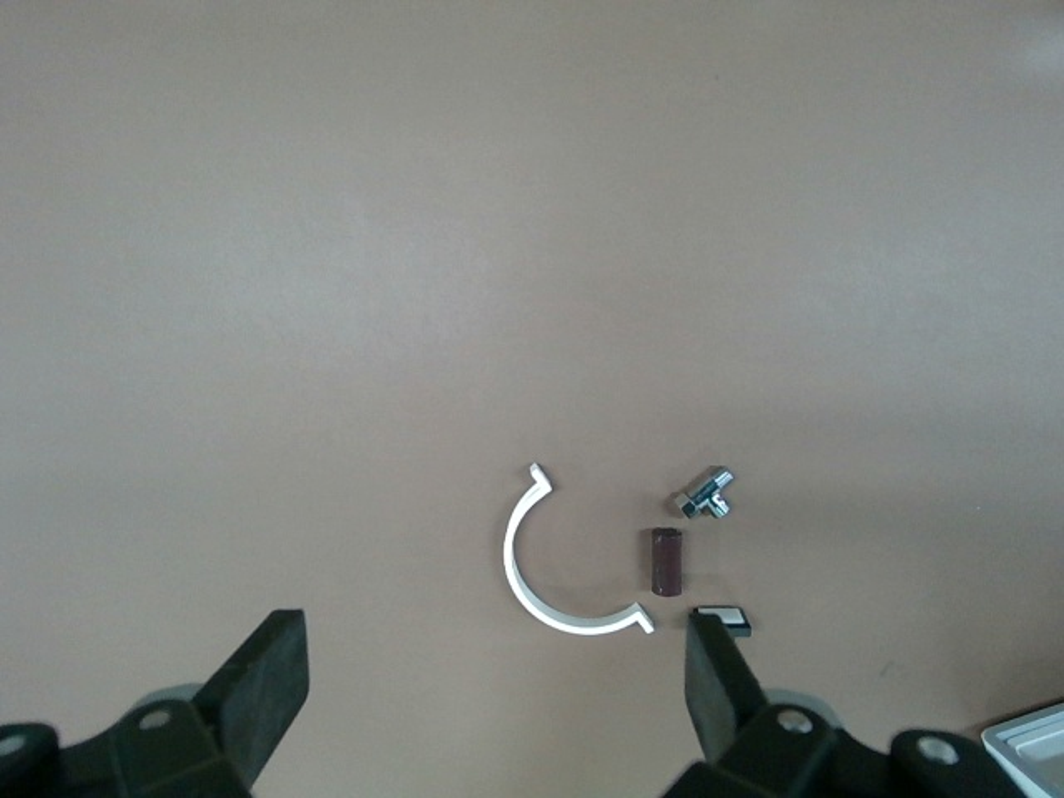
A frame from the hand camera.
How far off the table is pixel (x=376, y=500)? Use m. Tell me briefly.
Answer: Its height is 0.000 m.
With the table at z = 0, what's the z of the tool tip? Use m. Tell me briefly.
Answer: The tips are 0.473 m up.
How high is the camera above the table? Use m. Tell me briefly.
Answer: The camera is at 0.629 m.
